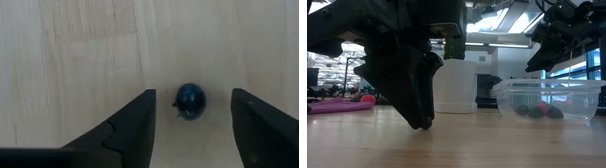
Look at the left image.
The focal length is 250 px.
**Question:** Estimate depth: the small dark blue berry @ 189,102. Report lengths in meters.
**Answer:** Roughly 0.111 m.

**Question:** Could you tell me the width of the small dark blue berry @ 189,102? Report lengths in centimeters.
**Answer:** Roughly 1.4 cm.

